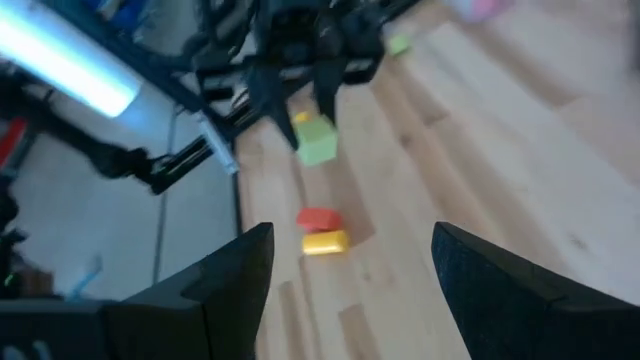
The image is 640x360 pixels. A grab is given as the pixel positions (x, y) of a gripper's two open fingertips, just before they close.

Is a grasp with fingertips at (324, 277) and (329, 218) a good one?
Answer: No

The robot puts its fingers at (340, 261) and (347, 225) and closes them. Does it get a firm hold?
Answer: Yes

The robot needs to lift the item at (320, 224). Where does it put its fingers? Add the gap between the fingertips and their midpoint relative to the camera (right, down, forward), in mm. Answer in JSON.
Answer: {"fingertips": [[308, 259], [340, 209]], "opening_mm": 90, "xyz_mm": [-2, 78, 490]}

